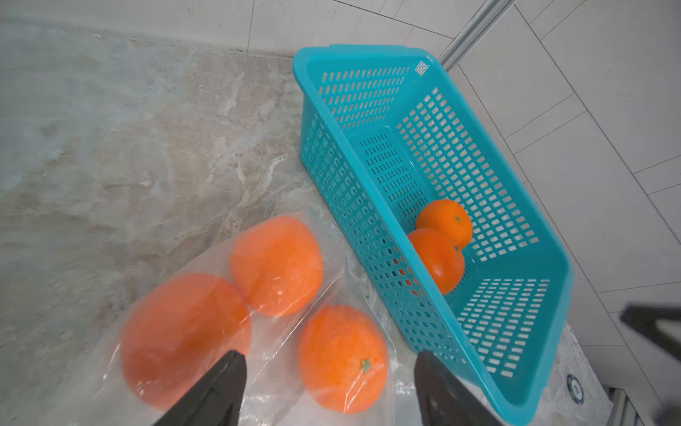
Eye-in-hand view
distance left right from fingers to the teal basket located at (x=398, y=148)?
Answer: right 11.3 centimetres
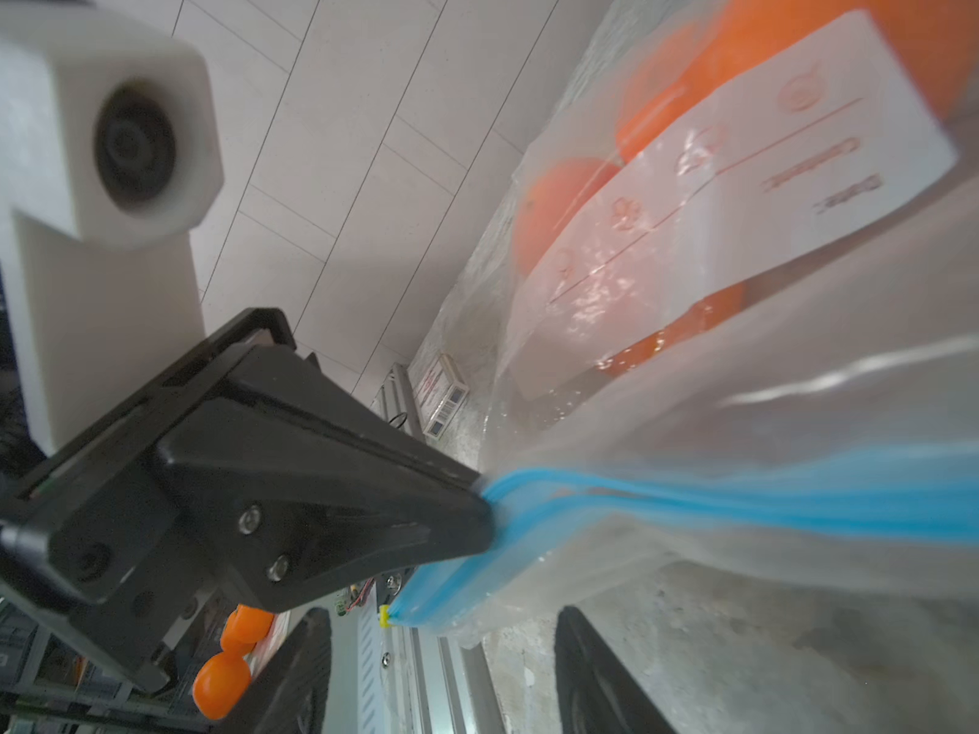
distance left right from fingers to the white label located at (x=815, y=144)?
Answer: right 10.2 centimetres
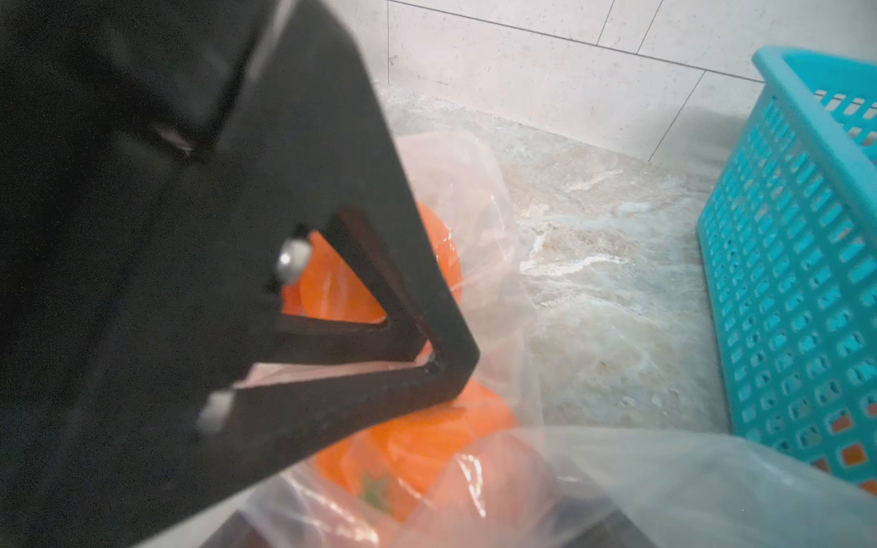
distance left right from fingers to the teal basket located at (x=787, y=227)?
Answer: right 18.5 centimetres
